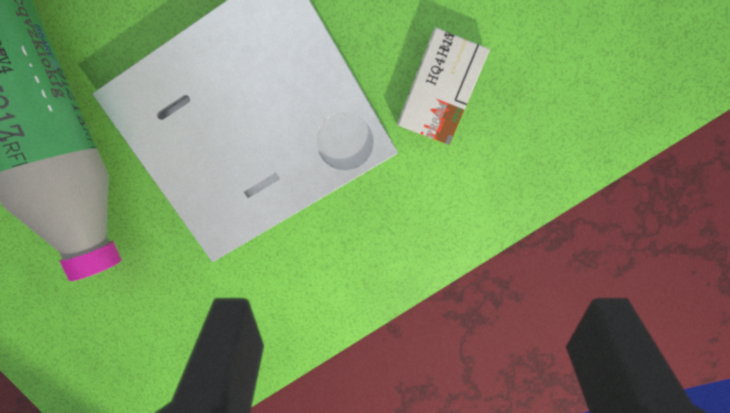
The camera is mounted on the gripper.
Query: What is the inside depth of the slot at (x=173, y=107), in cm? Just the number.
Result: 1
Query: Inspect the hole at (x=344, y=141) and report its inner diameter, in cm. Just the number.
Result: 3
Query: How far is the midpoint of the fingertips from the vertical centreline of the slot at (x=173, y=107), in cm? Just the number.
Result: 14
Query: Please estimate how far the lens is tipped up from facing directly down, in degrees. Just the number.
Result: 14
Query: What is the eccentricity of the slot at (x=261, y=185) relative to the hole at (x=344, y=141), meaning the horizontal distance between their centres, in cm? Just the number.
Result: 6
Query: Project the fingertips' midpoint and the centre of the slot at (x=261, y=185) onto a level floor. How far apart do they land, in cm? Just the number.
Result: 8
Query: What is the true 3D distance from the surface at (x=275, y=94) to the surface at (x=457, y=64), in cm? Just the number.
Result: 11
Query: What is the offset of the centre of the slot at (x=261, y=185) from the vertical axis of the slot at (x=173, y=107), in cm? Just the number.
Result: 7
